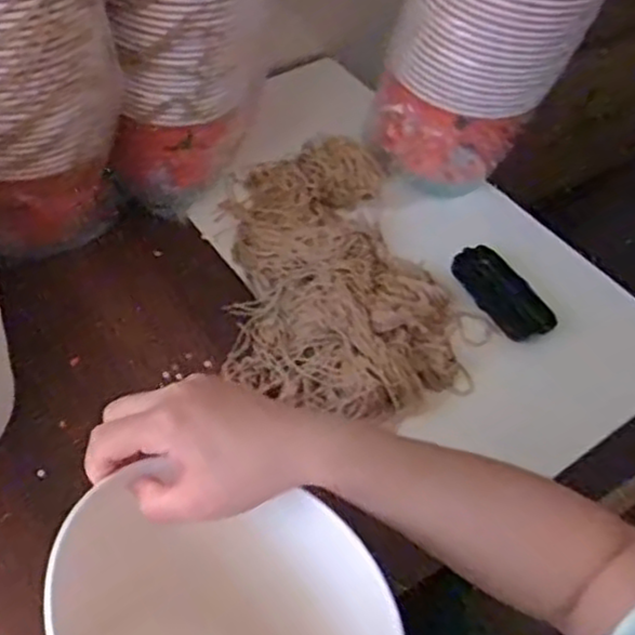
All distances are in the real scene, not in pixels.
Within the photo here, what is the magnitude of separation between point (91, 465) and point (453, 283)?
531 millimetres

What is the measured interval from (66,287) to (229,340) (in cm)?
17.2

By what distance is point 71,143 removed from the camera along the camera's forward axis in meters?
0.618

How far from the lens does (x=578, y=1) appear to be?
0.732 metres

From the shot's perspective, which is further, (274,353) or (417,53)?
(417,53)

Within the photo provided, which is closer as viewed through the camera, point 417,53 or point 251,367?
point 251,367

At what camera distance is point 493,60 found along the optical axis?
783mm

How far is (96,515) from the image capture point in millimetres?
477

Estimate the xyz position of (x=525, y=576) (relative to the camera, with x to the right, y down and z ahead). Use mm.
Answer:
(102, 133, 435)

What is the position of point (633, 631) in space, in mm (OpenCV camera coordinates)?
(139, 141, 396)

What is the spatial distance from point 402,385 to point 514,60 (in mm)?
360

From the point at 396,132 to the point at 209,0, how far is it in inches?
12.70

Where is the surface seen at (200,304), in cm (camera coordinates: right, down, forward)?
(-12.4, -1.5, 75.0)

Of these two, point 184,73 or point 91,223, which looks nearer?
point 184,73

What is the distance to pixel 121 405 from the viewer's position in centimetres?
38.7

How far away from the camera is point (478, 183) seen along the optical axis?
0.917 metres

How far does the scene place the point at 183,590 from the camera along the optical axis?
47.2 centimetres

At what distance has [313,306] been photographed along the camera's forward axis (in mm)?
706

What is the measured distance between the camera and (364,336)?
0.694 m

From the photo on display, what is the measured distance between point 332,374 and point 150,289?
0.687 feet

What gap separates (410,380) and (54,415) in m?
0.322
